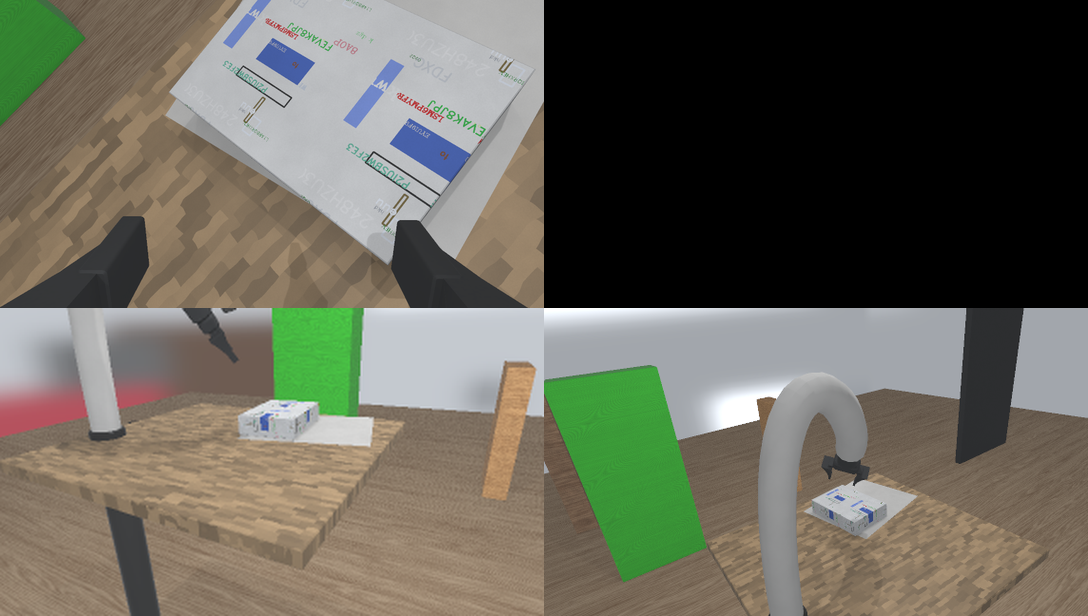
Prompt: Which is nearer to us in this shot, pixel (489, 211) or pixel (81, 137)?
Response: Pixel (489, 211)

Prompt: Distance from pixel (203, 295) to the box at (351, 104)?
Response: About 18.8 cm

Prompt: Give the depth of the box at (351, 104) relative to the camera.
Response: About 25.4 cm

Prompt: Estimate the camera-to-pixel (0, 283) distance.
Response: About 36.0 cm

